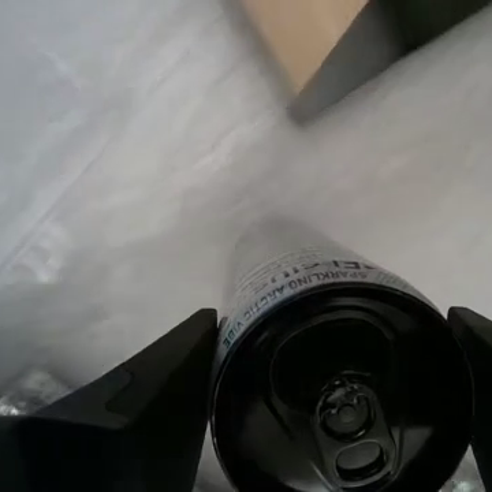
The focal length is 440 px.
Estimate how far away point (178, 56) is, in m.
0.232
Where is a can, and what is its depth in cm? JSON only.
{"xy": [342, 401], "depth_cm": 8.3}
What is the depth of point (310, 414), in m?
0.084
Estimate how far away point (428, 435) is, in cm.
8.7
